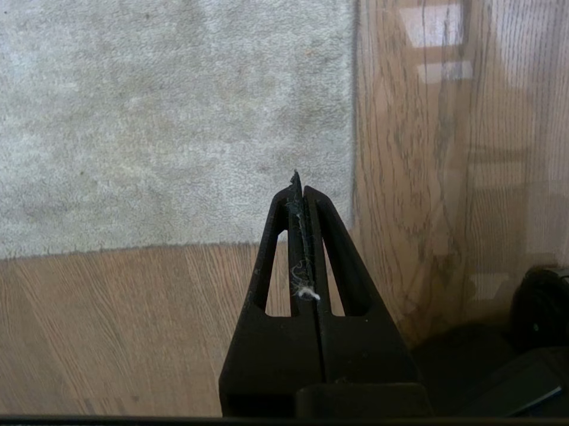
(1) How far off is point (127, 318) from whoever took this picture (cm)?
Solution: Somewhere near 56 cm.
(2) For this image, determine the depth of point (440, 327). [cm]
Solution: Roughly 56 cm from the viewpoint.
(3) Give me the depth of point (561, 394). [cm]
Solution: About 32 cm from the camera.
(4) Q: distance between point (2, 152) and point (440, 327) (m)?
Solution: About 0.63 m, straight-line.
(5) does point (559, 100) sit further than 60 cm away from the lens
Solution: no
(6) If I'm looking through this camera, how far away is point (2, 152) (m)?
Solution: Somewhere near 0.45 m.
